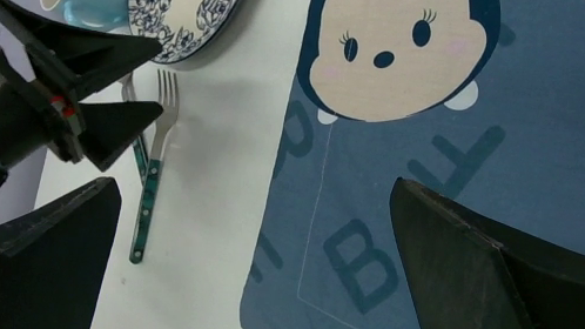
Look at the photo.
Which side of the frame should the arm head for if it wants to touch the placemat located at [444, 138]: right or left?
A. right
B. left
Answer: A. right
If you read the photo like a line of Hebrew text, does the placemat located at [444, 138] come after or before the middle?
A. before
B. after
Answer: A. before
